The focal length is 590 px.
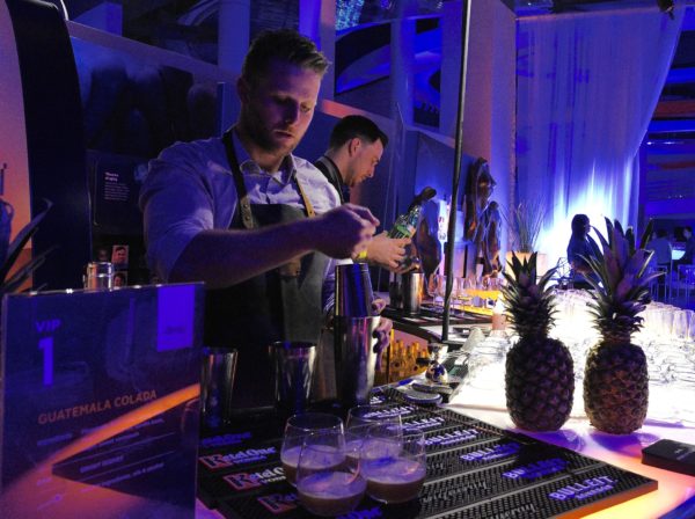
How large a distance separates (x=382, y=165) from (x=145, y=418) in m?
4.43

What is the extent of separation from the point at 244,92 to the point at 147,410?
4.96 feet

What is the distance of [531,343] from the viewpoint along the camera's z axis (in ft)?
4.07

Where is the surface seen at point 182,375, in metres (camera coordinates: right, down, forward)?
(-0.19, 0.13, 0.68)

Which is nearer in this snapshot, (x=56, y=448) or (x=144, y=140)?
(x=56, y=448)

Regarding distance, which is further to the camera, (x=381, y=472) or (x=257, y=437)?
(x=257, y=437)

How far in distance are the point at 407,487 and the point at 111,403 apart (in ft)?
1.38

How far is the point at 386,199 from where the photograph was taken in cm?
489

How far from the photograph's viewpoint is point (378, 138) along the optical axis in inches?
146

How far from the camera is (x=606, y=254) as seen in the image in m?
1.27

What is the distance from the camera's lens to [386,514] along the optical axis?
0.80m

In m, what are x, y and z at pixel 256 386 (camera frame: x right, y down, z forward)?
(-0.28, 0.40, 1.84)

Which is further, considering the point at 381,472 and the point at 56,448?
the point at 381,472

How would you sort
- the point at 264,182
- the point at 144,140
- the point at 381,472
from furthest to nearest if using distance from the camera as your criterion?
the point at 144,140
the point at 264,182
the point at 381,472

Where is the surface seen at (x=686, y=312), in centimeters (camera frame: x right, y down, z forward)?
(113, 18, 196)

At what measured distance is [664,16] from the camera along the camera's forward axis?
21.7 ft

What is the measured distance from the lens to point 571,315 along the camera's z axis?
210cm

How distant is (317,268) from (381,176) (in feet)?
9.99

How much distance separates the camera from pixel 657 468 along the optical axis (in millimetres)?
1075

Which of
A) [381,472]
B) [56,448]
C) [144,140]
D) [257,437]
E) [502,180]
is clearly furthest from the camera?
[502,180]

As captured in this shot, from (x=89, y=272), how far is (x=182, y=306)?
100 cm

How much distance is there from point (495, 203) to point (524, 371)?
5.27 m

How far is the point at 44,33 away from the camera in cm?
191
